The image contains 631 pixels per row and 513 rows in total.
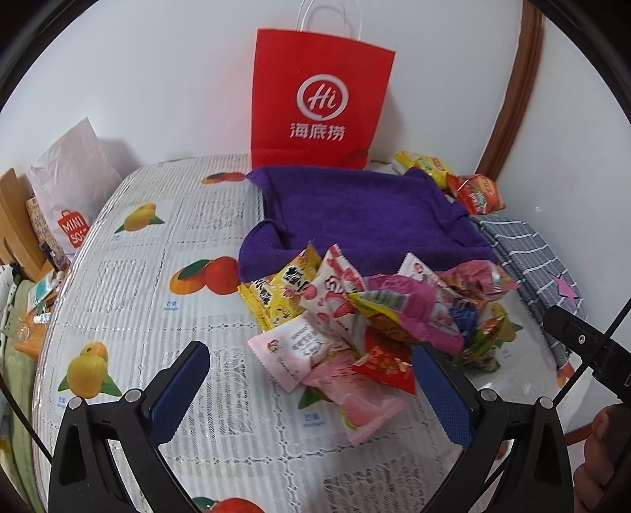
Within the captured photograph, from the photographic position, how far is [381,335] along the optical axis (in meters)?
0.212

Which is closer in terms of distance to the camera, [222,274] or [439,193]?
[222,274]

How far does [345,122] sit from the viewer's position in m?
0.363

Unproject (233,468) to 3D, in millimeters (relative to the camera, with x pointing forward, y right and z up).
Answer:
(131, -58, -144)

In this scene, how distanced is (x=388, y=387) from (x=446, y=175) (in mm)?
506

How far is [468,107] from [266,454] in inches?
31.97

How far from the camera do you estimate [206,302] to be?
22.7 cm

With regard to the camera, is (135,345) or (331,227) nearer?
(135,345)

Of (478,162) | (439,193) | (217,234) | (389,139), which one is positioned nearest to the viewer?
(217,234)

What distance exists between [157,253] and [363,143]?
0.393 m

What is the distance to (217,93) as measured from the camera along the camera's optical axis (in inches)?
14.27

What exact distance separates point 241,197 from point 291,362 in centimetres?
27.1

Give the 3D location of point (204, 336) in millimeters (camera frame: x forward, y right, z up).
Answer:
(204, -98, -57)

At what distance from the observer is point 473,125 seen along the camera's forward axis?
0.489 metres

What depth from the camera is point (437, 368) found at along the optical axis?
0.084m

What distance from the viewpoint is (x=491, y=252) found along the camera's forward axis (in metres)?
0.304

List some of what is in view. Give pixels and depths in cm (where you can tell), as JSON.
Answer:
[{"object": "white bag", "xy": [71, 189]}, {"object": "red paper bag", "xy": [322, 99], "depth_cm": 32.1}, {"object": "purple cloth tray", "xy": [354, 213], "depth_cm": 35.8}]

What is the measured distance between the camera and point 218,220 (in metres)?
0.311
